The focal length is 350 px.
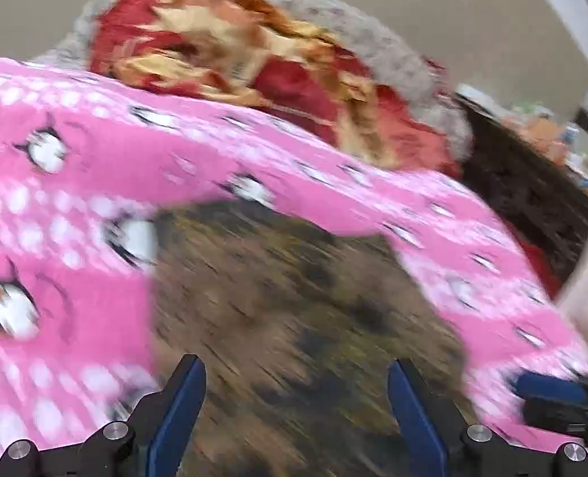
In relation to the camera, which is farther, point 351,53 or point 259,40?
point 351,53

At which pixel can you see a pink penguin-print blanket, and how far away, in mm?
(14, 225), 198 mm

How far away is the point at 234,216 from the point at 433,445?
244 mm

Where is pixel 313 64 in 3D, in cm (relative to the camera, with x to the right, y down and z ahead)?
(4.8, -44.4, 81.2)

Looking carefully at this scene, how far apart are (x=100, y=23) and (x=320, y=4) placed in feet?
1.994

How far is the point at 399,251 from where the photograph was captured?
37.3 centimetres

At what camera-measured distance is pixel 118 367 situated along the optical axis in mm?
177

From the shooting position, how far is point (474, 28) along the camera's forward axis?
125.4 centimetres

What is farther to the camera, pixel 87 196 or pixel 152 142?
pixel 152 142

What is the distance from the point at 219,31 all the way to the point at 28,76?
44.1cm

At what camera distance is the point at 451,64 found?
1.359m

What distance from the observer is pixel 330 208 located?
363mm

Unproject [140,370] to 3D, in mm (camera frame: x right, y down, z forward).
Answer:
(-92, 76, 183)

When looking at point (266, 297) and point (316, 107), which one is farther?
point (316, 107)

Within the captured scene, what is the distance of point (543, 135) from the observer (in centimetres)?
134.4

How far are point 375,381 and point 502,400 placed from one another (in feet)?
0.675

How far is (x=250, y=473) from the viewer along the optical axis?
14.2 cm

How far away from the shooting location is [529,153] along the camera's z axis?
112.0cm
